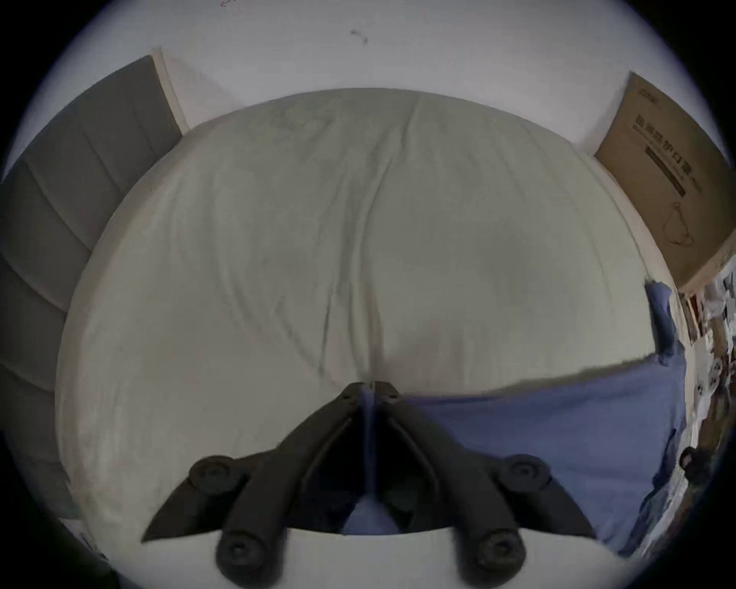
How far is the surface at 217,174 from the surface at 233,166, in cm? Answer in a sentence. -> It's about 2.7 centimetres.
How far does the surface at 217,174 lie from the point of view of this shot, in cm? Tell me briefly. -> Close to 23.0 centimetres.
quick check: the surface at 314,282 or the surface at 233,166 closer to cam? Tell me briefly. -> Looks like the surface at 314,282.
